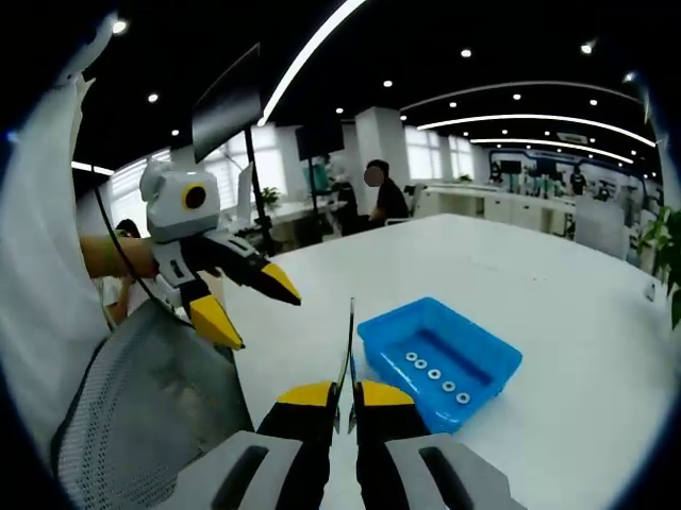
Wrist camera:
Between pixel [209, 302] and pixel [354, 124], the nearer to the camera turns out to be pixel [209, 302].
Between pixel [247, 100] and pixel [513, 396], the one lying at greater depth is pixel [247, 100].
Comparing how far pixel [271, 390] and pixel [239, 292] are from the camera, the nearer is pixel [271, 390].
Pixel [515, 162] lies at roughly 347.8 cm from the camera.
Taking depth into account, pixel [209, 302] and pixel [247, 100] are 78.2 cm apart.
